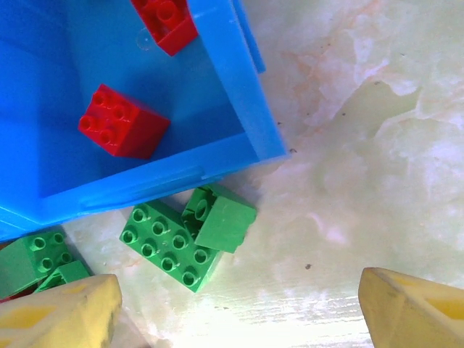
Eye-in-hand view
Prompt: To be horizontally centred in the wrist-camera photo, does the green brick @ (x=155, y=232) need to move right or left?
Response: right

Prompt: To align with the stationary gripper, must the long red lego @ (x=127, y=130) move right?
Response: Yes

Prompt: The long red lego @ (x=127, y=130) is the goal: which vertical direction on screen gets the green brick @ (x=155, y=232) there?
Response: up

